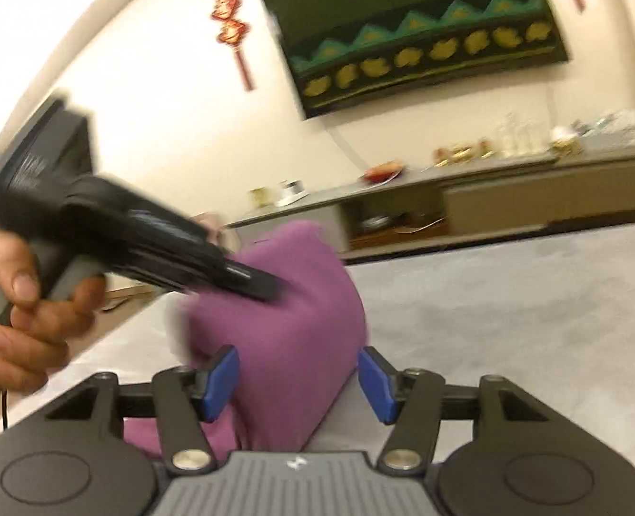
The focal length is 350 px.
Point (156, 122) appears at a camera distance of 7.5 ft.
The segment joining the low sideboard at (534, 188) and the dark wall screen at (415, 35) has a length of 3.0 ft.
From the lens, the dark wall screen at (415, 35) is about 4.7 ft away.
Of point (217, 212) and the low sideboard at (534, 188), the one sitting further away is point (217, 212).
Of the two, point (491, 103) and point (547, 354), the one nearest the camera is point (547, 354).
